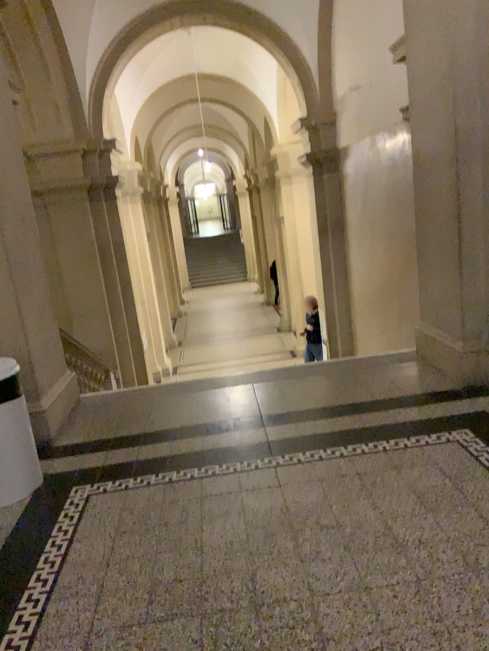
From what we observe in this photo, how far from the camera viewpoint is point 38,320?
3.63 m

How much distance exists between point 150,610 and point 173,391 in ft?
7.59

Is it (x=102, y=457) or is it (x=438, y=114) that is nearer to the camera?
(x=102, y=457)

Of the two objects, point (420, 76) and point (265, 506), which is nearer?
point (265, 506)

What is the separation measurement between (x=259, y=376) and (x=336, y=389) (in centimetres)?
65

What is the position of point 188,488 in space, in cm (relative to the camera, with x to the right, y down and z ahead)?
(-28, 87, 278)

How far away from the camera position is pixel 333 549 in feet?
7.12

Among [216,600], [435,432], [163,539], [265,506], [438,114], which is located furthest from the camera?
[438,114]

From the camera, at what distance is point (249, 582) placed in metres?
2.04

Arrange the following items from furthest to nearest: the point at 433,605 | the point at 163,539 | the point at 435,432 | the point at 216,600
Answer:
the point at 435,432, the point at 163,539, the point at 216,600, the point at 433,605

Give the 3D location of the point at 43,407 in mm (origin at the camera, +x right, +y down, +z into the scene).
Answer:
(-1367, 606, 3699)

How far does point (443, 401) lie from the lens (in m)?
3.45

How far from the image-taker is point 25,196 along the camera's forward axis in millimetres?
3730

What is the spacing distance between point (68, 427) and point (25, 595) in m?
1.71

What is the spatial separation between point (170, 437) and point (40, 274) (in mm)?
1442

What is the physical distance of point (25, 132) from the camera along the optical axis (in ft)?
13.7

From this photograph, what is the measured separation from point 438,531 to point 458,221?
7.06 feet

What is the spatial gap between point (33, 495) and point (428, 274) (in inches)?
116

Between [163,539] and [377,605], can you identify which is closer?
[377,605]

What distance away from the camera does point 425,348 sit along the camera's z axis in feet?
13.5

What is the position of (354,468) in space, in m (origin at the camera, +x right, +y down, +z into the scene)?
(0.57, 0.77, 2.77)

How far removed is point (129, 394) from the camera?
4.31 m

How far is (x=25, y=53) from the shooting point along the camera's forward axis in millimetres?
4281
